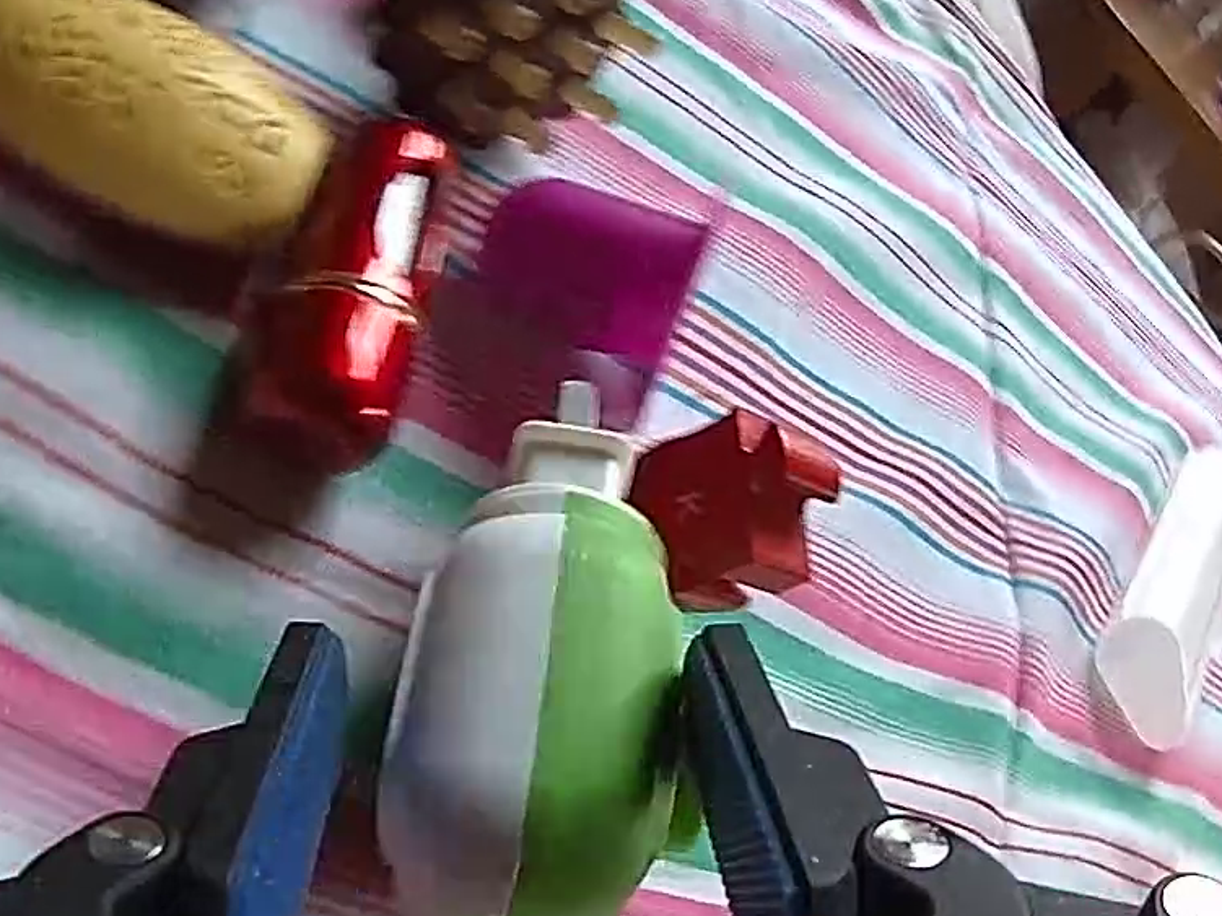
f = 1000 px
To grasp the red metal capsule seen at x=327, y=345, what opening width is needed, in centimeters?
2.5 cm
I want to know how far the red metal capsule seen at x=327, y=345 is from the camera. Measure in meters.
0.161 m
